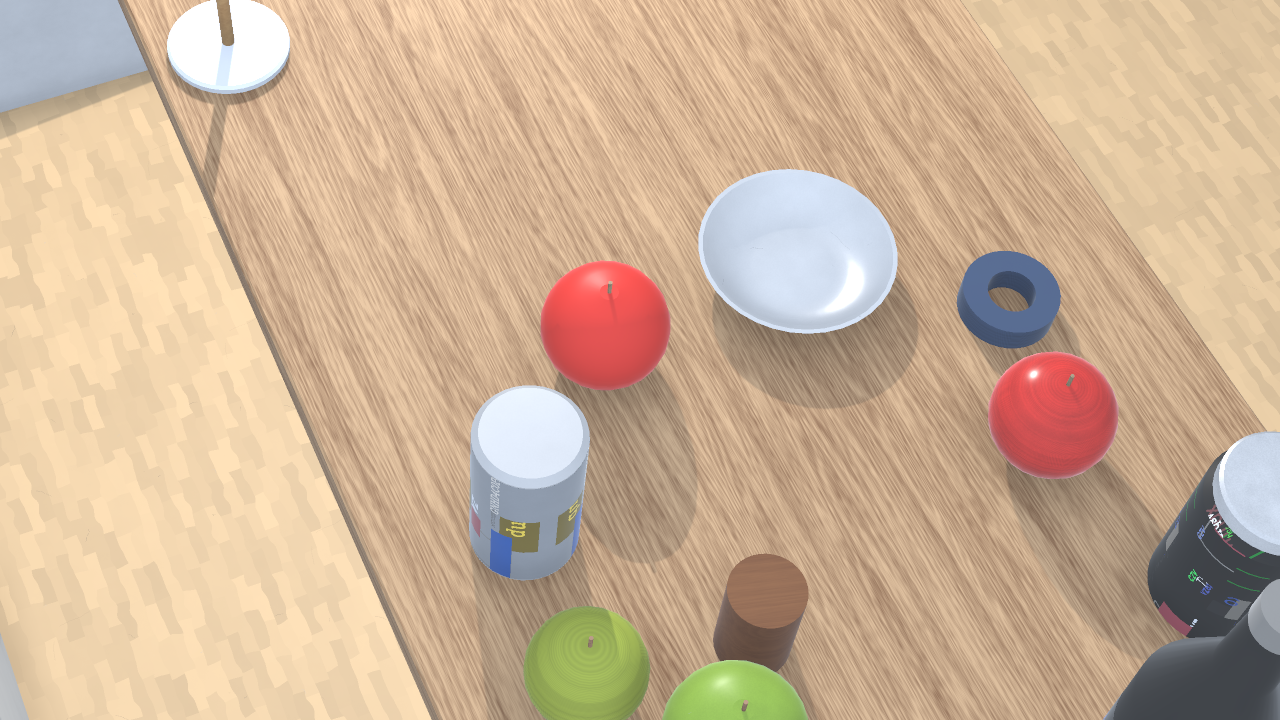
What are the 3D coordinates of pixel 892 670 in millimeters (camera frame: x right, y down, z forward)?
(149, 183, 1174)

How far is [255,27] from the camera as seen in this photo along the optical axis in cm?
138.7

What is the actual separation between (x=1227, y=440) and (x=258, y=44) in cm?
70.3

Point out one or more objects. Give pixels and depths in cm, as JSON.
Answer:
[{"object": "bowl", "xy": [797, 251], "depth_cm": 132.6}]

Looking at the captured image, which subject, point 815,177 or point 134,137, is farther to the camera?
point 134,137

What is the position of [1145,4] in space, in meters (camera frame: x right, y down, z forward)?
(0.700, -0.492, 2.760)

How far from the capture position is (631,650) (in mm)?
1103

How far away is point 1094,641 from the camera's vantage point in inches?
47.02

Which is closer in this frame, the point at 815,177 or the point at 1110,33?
the point at 815,177

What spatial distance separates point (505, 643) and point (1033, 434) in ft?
1.116

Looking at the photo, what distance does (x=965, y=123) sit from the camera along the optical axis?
140.2 centimetres

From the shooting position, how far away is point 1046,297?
130.3cm

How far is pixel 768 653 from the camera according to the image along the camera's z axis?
1135 millimetres

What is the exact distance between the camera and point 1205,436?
127.8cm

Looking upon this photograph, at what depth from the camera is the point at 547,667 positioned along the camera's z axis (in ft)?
3.595

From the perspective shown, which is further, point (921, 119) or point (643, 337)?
point (921, 119)

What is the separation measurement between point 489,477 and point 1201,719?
39.3 cm

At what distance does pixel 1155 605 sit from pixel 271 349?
1.889 feet
